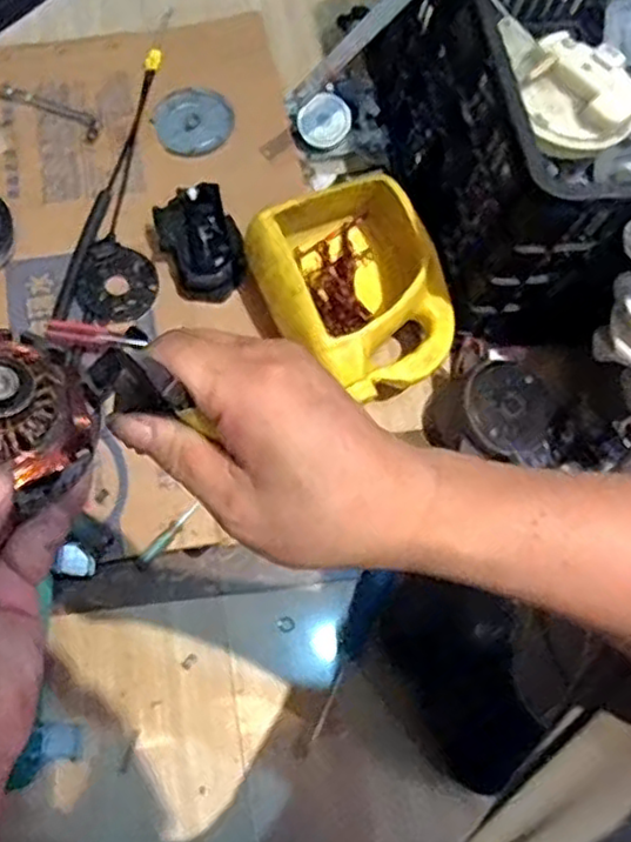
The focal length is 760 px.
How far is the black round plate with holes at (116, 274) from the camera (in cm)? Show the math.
Edges: (111, 235), (111, 323)
True span ~ 10.1 cm
Span in pixels = 323 - 235 = 88 px
Distance = focal length * true span / span in pixels = 760 * 10.1 / 88 = 87.2 cm
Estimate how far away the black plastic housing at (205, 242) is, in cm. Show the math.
Edges: (177, 190), (226, 299)
True span ~ 13.6 cm
Span in pixels = sqrt((226 - 177)**2 + (299 - 190)**2) = 120 px
Distance = focal length * true span / span in pixels = 760 * 13.6 / 120 = 86.1 cm
